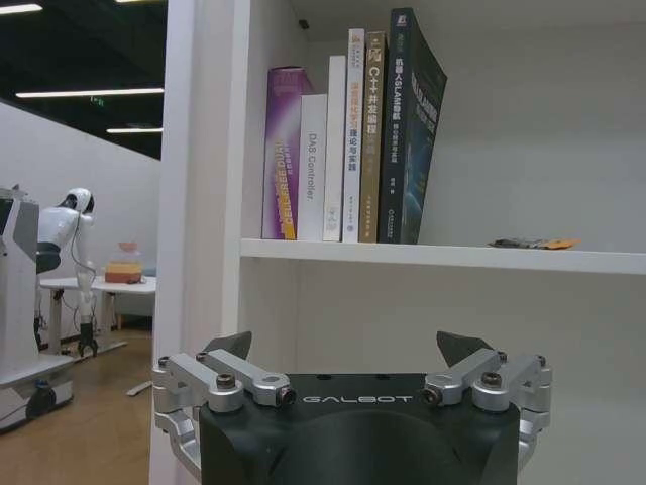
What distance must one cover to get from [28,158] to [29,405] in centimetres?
237.5

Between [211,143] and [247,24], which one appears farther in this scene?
[211,143]

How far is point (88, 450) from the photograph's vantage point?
1.985 metres

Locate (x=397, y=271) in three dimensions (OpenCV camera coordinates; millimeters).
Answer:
(113, 36, 616)

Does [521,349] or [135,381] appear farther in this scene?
[135,381]

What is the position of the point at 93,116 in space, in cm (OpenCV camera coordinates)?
(-313.8, -178.3, 536.9)

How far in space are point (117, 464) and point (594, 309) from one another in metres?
2.114

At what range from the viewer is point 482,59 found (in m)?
0.585

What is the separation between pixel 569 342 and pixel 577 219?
0.176m

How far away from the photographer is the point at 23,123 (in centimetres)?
351.5

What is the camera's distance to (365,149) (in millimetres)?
437

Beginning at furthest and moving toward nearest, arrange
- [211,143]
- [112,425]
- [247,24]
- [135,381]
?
[135,381] > [112,425] > [211,143] > [247,24]

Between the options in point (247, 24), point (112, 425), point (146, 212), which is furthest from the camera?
point (146, 212)

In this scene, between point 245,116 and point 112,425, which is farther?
point 112,425

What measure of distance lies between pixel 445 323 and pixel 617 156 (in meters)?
0.335

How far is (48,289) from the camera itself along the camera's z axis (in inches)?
117.00

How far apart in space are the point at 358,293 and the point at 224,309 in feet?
0.875

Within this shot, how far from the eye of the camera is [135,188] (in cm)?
472.0

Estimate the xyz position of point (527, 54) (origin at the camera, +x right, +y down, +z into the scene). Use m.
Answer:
(0.295, -0.281, 0.572)

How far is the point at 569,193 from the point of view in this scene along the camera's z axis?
0.564 metres

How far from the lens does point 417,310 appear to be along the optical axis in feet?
2.000

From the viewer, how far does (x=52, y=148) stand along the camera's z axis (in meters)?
3.768

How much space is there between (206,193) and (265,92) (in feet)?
0.915
